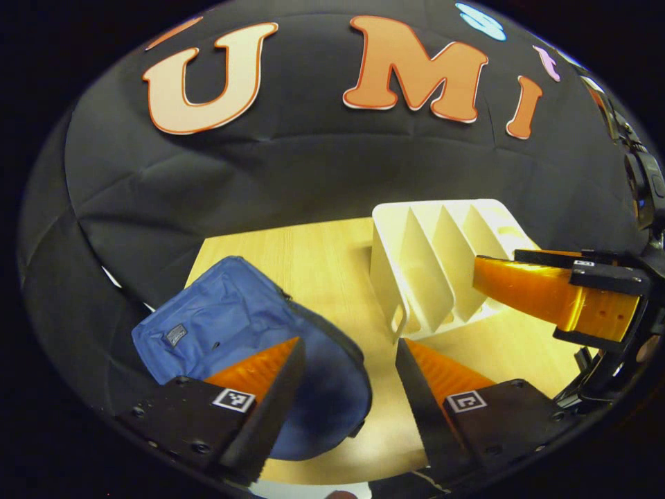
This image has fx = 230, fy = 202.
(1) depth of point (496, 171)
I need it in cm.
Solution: About 57.1 centimetres from the camera.
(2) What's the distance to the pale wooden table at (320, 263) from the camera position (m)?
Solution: Maybe 0.559 metres.
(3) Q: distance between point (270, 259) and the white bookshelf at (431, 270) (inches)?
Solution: They're about 15.8 inches apart.
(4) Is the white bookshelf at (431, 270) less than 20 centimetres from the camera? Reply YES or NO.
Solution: NO
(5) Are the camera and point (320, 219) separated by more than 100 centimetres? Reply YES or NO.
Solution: NO
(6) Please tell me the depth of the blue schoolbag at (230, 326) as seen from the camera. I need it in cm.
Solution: Close to 32.7 centimetres.
